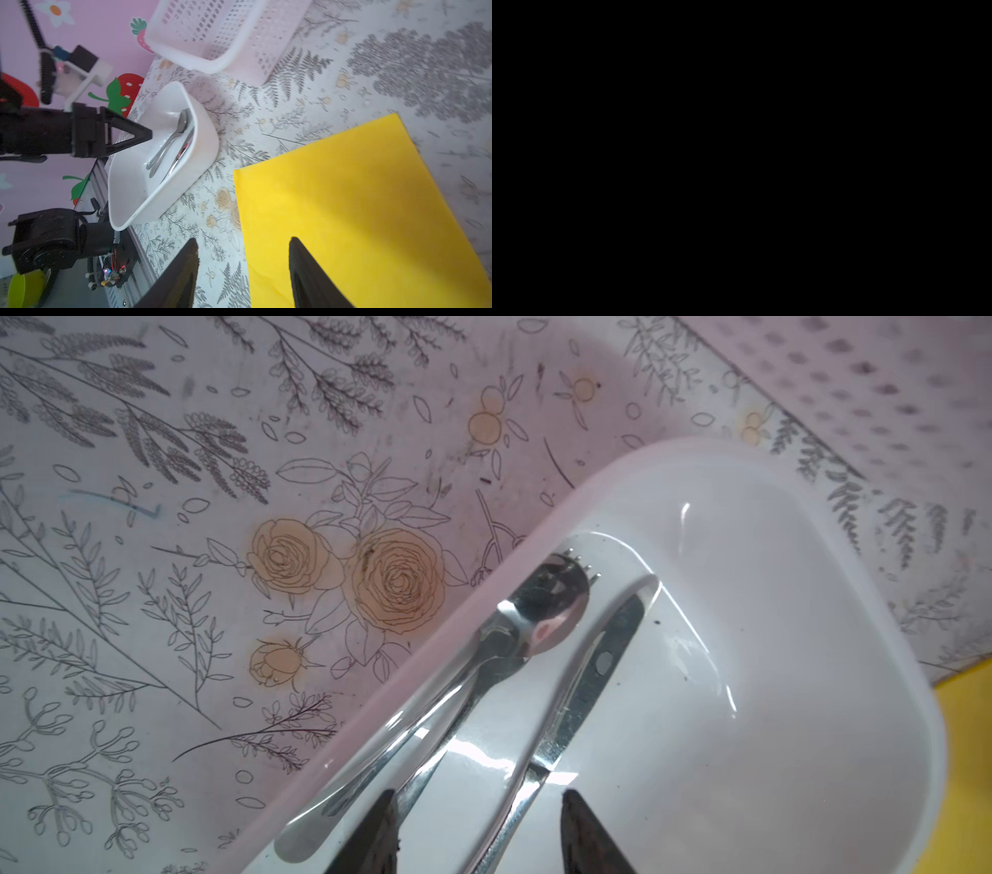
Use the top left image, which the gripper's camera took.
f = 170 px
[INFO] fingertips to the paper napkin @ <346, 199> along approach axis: 7.2 cm.
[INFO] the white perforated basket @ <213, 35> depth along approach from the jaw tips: 37.4 cm.
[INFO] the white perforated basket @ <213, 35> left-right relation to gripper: Left.
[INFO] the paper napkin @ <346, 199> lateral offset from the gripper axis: Right: 10.6 cm.
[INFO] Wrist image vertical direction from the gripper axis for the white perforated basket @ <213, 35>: Up.
